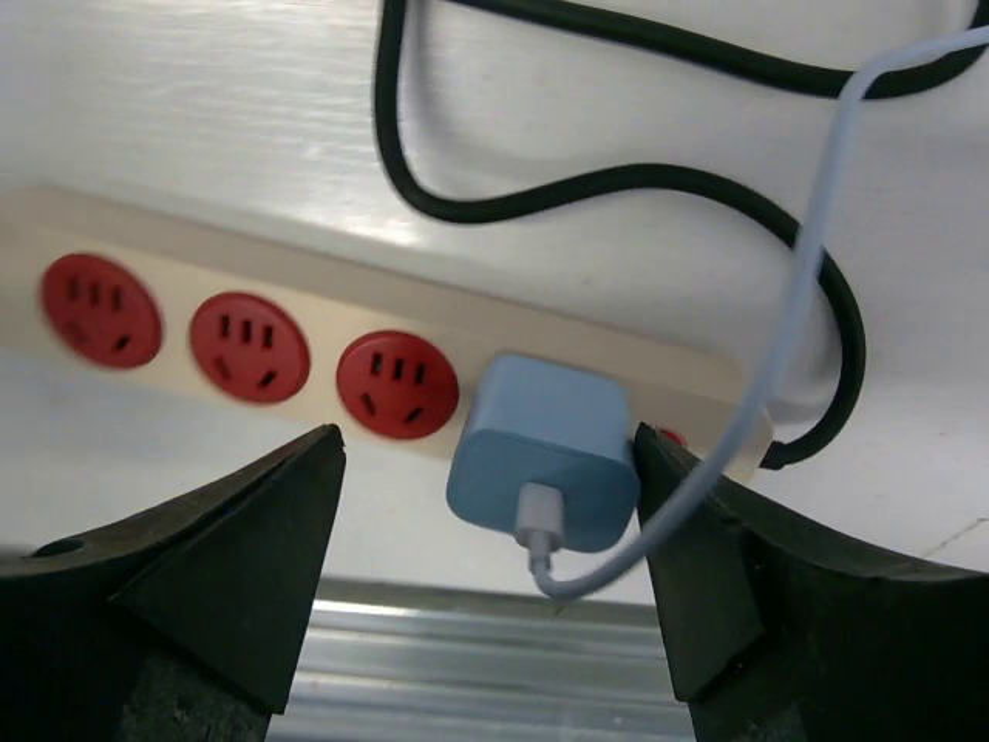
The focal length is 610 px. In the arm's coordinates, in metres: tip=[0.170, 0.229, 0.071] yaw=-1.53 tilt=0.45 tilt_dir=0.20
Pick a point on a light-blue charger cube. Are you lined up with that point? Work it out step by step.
Light-blue charger cube: at (547, 424)
Spot straight below the gripper: (485, 443)
Error right in the picture ≈ 0.015 m
Error up in the picture ≈ 0.008 m
Picture right, in the arm's axes = (cos(yaw), sin(yaw)) = (cos(-1.53), sin(-1.53)) = (0.041, -0.999)
Picture up, in the arm's axes = (-sin(yaw), cos(yaw)) = (0.999, 0.041)
Move = error right · picture right + error up · picture up = 0.015 · (0.041, -0.999) + 0.008 · (0.999, 0.041) = (0.009, -0.015) m
New position = tip + move = (0.170, 0.229) + (0.009, -0.015) = (0.179, 0.214) m
Length of the move = √(0.009² + (-0.015)²) = 0.017 m
Lined up (within 0.02 m)? 0.017 < 0.02, so yes
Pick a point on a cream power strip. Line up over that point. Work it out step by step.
Cream power strip: at (207, 313)
Spot straight below the gripper: (485, 443)
Error right in the picture ≈ -0.082 m
Error up in the picture ≈ 0.021 m
Picture right, in the arm's axes = (cos(yaw), sin(yaw)) = (cos(-1.53), sin(-1.53)) = (0.041, -0.999)
Picture up, in the arm's axes = (-sin(yaw), cos(yaw)) = (0.999, 0.041)
Move = error right · picture right + error up · picture up = -0.082 · (0.041, -0.999) + 0.021 · (0.999, 0.041) = (0.018, 0.083) m
New position = tip + move = (0.170, 0.229) + (0.018, 0.083) = (0.188, 0.312) m
Length of the move = √(0.018² + 0.083²) = 0.085 m
Lined up to begin with (within 0.02 m)? 0.085 ≥ 0.02, so no
